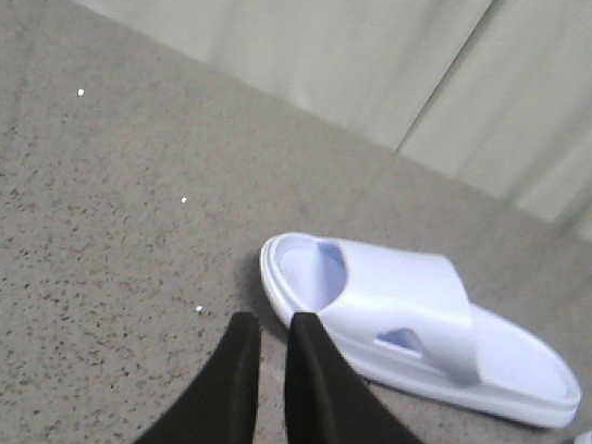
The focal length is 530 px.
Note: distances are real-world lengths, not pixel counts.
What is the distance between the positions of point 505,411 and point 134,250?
0.25m

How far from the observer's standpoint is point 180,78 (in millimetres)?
524

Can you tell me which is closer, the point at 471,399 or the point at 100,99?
the point at 471,399

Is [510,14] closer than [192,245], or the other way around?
[192,245]

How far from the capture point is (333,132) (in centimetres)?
61.9

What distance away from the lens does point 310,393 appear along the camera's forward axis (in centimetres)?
8.4

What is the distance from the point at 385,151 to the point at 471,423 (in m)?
0.38

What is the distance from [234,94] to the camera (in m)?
0.56

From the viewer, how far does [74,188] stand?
1.060ft

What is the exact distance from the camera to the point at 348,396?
82 millimetres

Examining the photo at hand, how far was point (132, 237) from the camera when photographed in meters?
0.32

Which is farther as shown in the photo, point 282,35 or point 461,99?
point 461,99

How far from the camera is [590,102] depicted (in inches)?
26.10

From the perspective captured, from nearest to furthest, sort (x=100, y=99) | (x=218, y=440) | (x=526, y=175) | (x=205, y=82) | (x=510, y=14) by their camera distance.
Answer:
(x=218, y=440) < (x=100, y=99) < (x=205, y=82) < (x=510, y=14) < (x=526, y=175)

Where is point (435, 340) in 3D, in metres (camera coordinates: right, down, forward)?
(0.079, 0.067, 0.312)

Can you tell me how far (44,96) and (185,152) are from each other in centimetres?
10.9

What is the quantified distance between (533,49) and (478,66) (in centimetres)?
6.3

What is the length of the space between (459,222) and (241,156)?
26.8 cm

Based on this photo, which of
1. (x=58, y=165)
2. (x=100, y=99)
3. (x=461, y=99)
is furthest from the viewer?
(x=461, y=99)

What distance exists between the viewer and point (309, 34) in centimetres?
58.9

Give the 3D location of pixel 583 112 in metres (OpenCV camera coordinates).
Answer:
(0.352, -0.134, 0.670)

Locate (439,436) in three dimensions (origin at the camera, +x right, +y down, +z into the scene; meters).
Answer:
(0.081, 0.122, 0.317)

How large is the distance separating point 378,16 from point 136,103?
0.29 meters
